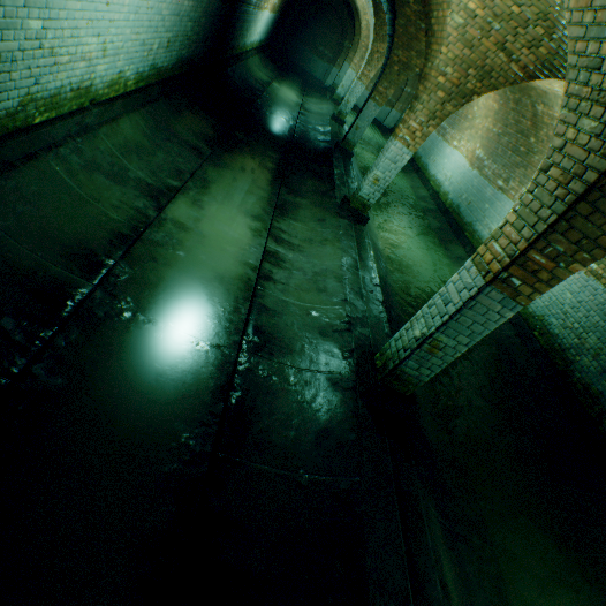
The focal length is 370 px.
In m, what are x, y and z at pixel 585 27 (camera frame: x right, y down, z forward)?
(2.10, -2.05, 2.73)

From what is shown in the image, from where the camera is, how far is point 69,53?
160 inches

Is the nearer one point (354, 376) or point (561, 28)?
point (354, 376)

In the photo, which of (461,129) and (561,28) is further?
(461,129)

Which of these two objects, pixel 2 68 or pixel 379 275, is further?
pixel 379 275

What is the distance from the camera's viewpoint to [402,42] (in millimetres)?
9977

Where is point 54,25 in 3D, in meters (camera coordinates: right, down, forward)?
(-2.49, -2.78, 3.60)

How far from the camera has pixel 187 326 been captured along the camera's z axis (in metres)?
4.19

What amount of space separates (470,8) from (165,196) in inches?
208

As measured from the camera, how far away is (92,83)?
485cm

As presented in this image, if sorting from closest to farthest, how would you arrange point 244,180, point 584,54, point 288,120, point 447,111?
1. point 584,54
2. point 447,111
3. point 244,180
4. point 288,120

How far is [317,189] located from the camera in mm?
9114

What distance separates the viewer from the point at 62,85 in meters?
4.23

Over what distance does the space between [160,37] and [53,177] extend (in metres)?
3.79

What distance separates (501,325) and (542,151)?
17.7ft

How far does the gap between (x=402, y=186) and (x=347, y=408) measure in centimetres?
1390

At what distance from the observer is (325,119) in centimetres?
1593

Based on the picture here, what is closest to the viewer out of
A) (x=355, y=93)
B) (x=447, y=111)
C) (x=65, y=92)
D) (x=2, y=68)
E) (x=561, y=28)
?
(x=2, y=68)

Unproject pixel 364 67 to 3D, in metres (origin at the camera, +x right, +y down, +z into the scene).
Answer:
(2.49, -9.59, 14.87)

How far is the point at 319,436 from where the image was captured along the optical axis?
12.2 ft

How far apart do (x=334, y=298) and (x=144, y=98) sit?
5.10 m

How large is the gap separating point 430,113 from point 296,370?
5591mm

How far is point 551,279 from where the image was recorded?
10.5 feet
